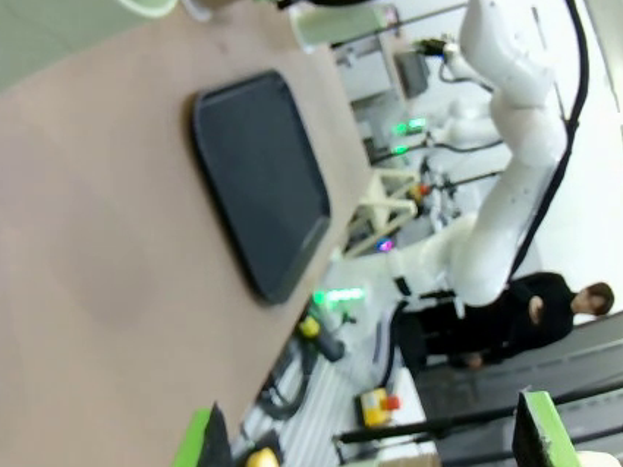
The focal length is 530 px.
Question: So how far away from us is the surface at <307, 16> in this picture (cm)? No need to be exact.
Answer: 99 centimetres.

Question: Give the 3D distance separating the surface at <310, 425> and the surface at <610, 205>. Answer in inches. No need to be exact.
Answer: 148 inches.

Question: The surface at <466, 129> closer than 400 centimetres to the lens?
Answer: Yep.

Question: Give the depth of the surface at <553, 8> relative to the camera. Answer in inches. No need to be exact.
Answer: 126 inches.

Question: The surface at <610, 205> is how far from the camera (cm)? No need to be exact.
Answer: 380 centimetres.

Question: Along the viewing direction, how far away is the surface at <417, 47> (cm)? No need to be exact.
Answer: 237 centimetres.

